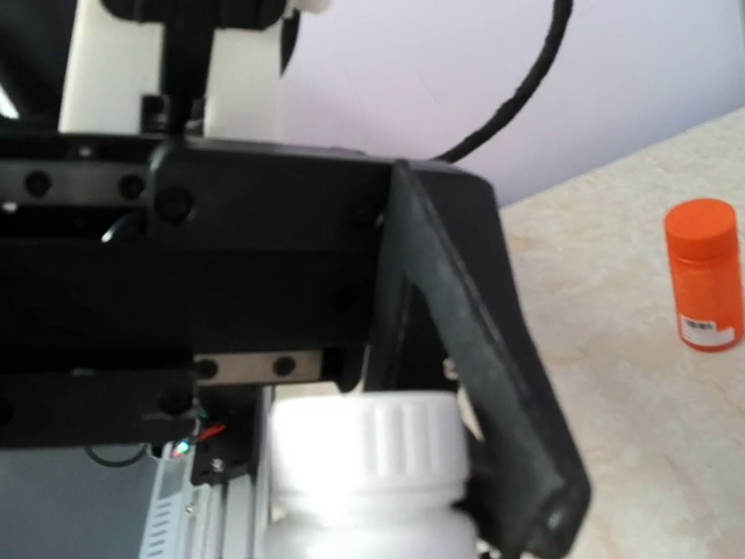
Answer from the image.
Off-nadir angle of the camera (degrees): 61
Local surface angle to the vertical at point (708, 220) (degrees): 86
